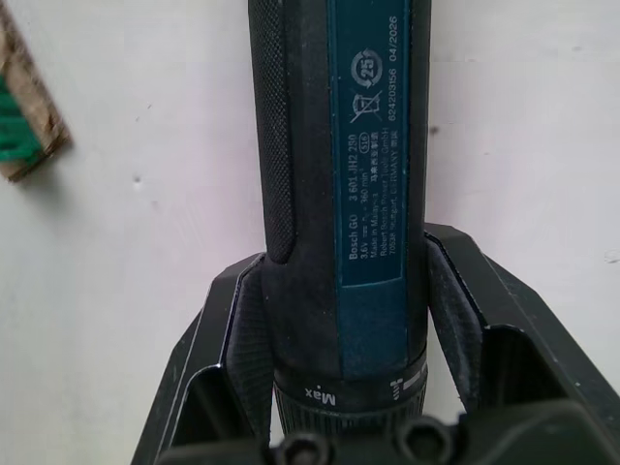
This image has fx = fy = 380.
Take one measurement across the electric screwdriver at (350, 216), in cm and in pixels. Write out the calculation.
Real span ≈ 3.2 cm
Opposite edges: (264, 216), (422, 216)
Apparent span = 422 - 264 = 158 px
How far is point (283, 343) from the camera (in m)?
0.084
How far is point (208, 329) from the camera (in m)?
0.070
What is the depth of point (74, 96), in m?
0.107
